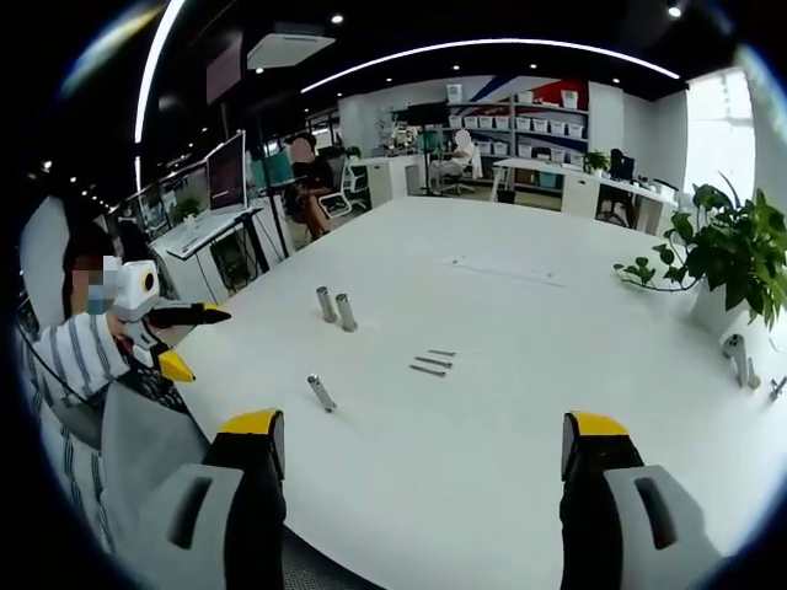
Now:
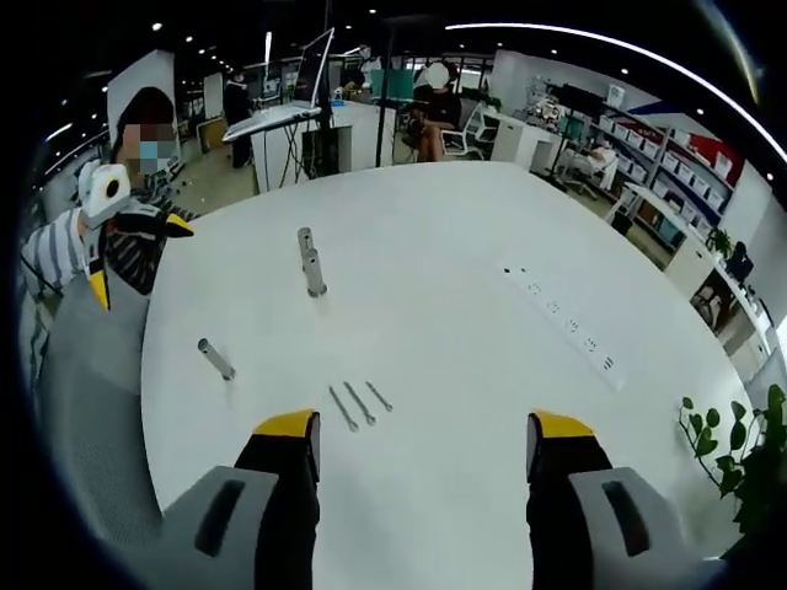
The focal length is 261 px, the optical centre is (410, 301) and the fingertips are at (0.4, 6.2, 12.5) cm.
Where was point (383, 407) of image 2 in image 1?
[449, 356]
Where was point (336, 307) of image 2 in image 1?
[371, 328]
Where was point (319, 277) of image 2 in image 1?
[350, 314]
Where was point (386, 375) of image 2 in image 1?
[436, 341]
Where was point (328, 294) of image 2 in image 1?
[358, 324]
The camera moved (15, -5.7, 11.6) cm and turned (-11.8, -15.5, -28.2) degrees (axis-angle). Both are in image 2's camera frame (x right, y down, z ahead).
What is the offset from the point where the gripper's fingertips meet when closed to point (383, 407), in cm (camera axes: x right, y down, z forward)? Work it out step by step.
Same point in image 1: (449, 356)
Lens distortion: small
Without the rotation = (449, 356) rotated by (11.8, 15.5, 28.2) degrees = (501, 335)
Parallax in x = 501 - 383 = 118 px
Pixels from centre = 501 - 410 = 91 px
Depth = (focal length * move right - pixels from centre * move ahead) / parallax = (261 * 15 - 91 * 11.6) / 118 = (3915 - 1055.6) / 118 = 2859.4 / 118 = 24.2 cm
Right of the camera ~ -2.7 cm
Down from the camera ~ 10.5 cm
Offset = (right, down, depth) - fingertips = (-2.7, 10.5, 24.2) - (0.4, 6.2, 12.5) = (-3.1, 4.3, 11.7) cm
Between the fingers? no
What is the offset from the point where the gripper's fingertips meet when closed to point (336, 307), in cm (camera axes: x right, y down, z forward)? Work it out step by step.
Same point in image 1: (371, 328)
Lens distortion: small
Without the rotation = (371, 328) rotated by (11.8, 15.5, 28.2) degrees = (444, 271)
Parallax in x = 444 - 336 = 108 px
Pixels from centre = 444 - 410 = 34 px
Depth = (focal length * move right - pixels from centre * move ahead) / parallax = (261 * 15 - 34 * 11.6) / 108 = (3915 - 394.4) / 108 = 3520.6 / 108 = 32.6 cm
Right of the camera ~ -9.6 cm
Down from the camera ~ 0.9 cm
Offset = (right, down, depth) - fingertips = (-9.6, 0.9, 32.6) - (0.4, 6.2, 12.5) = (-10.0, -5.3, 20.1) cm
Between the fingers? no
